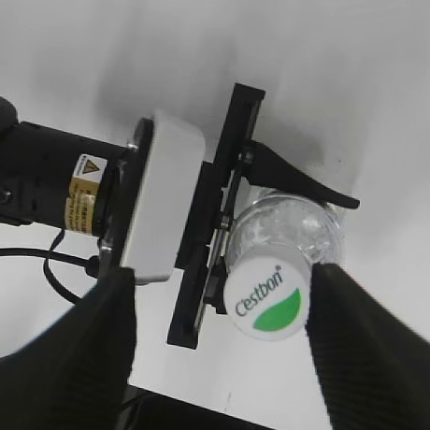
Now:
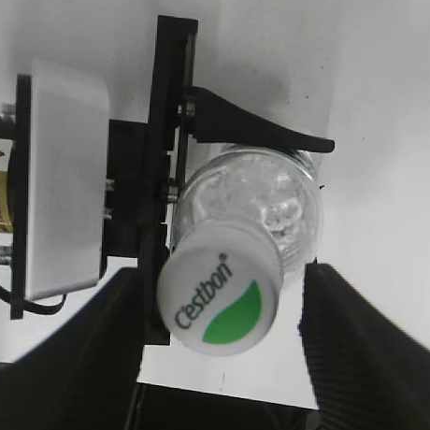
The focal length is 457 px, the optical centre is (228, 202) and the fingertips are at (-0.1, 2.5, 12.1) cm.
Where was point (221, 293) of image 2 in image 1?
[272, 293]
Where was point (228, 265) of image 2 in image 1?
[281, 274]
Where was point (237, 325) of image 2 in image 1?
[281, 319]
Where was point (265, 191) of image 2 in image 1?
[303, 229]
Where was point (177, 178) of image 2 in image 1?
[228, 209]
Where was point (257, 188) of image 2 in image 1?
[296, 226]
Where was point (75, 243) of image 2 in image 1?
[159, 246]
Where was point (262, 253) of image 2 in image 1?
[304, 271]
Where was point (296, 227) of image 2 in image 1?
[324, 259]
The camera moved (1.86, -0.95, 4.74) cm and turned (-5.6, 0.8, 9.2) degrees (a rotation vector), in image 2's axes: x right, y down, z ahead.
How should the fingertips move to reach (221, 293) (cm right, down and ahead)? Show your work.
Match in image 1: (272, 293)
Lens distortion: small
With the camera's turn undone = (272, 293) rotated by (5.6, -0.8, -9.2) degrees = (275, 240)
Parallax in x = 275 - 221 = 54 px
Pixels from centre = 275 - 228 = 47 px
Depth = (focal length * move right - pixels from centre * move ahead) / parallax = (457 * 1.86 - 47 * 4.74) / 54 = (850.02 - 222.78) / 54 = 627.24 / 54 = 11.6 cm
Right of the camera = (x - centre x) * depth / focal length = (221 - 228) * 11.6 / 457 = -0.2 cm
Down from the camera = (y - centre y) * depth / focal length = (293 - 202) * 11.6 / 457 = 2.3 cm
From the fingertips = (right, down, depth) - fingertips = (-0.2, 2.3, 11.6) - (-0.1, 2.5, 12.1) = (-0.1, -0.2, -0.5) cm
Between the fingers? yes
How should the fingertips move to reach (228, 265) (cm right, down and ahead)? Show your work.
Match in image 1: (281, 274)
Lens distortion: small
With the camera's turn undone = (281, 274) rotated by (5.6, -0.8, -9.2) degrees = (281, 220)
Parallax in x = 281 - 228 = 53 px
Pixels from centre = 281 - 228 = 53 px
Depth = (focal length * move right - pixels from centre * move ahead) / parallax = (457 * 1.86 - 53 * 4.74) / 53 = (850.02 - 251.22) / 53 = 598.8 / 53 = 11.3 cm
Right of the camera = (x - centre x) * depth / focal length = (228 - 228) * 11.3 / 457 = 0.0 cm
Down from the camera = (y - centre y) * depth / focal length = (265 - 202) * 11.3 / 457 = 1.6 cm
From the fingertips = (right, down, depth) - fingertips = (0.0, 1.6, 11.3) - (-0.1, 2.5, 12.1) = (0.1, -0.9, -0.8) cm
Between the fingers? maybe
